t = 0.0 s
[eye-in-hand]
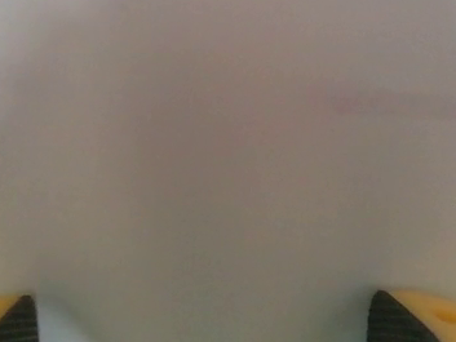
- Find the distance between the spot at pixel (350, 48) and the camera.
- That's 8.1 centimetres.
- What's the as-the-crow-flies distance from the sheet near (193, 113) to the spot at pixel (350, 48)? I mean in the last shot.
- ~2.7 centimetres
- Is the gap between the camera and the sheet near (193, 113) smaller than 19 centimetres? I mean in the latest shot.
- Yep.
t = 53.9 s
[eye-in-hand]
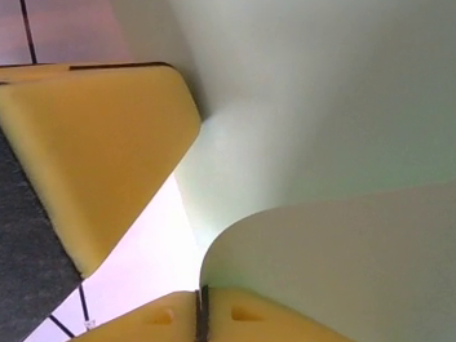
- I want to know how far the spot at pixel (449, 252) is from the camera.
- The camera is 7.7 centimetres from the spot at pixel (449, 252).
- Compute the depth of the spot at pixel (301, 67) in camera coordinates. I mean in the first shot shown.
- I'd say 8.2 centimetres.
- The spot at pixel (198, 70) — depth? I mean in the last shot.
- Roughly 10.3 centimetres from the viewpoint.
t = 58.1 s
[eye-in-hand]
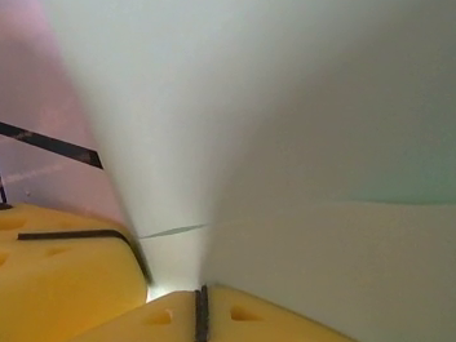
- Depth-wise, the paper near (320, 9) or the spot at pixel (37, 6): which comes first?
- the paper near (320, 9)
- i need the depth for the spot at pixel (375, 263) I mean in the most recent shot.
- I'd estimate 6.9 centimetres.
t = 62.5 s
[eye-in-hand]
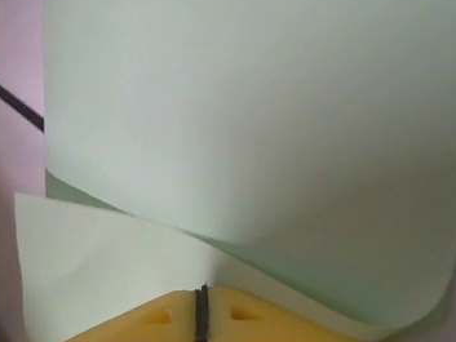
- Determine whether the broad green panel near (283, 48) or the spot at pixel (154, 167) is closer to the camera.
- The closer one is the broad green panel near (283, 48).
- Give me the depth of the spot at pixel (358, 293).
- It's roughly 7.9 centimetres from the lens.
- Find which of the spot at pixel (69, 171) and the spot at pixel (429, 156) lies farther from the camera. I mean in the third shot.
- The spot at pixel (69, 171) lies farther out.
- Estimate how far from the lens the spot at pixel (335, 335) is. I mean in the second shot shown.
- Close to 7.6 centimetres.
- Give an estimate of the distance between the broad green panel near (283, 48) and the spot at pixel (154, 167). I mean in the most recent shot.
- About 3.9 centimetres apart.
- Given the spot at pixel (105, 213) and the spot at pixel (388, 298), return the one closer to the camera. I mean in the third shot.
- The spot at pixel (388, 298) is closest.
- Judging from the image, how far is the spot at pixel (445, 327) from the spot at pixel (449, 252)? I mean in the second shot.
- 1.3 centimetres or so.
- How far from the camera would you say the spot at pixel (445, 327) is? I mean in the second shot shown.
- Close to 8.2 centimetres.
